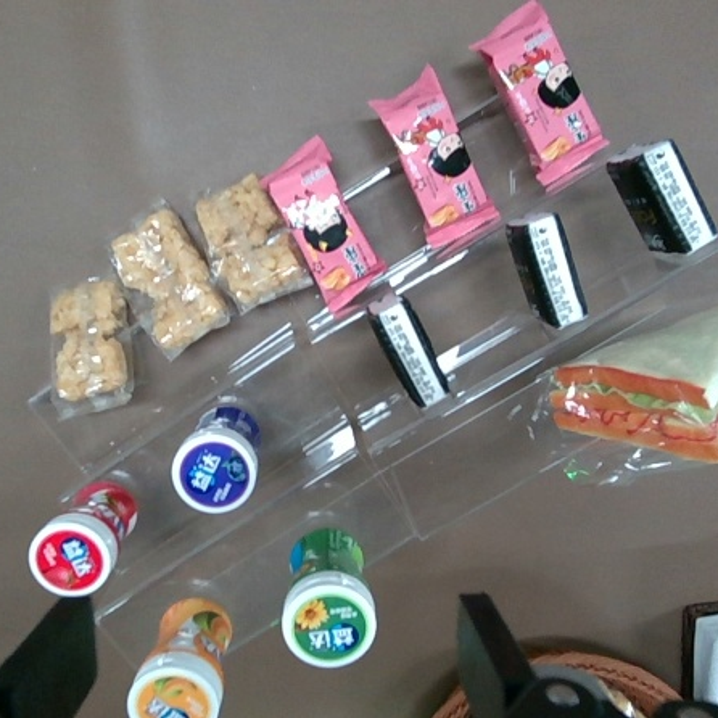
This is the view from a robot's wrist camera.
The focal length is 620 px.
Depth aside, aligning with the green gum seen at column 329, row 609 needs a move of 1.3 centimeters right and 10.0 centimeters down.
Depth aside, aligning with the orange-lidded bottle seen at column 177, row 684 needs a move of 7.6 centimeters left and 14.8 centimeters down.
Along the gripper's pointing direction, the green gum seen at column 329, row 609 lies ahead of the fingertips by 19.1 centimeters.
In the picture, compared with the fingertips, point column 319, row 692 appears lower.
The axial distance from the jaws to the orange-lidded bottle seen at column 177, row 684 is 19.2 centimeters.
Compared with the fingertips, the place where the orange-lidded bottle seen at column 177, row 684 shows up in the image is lower.
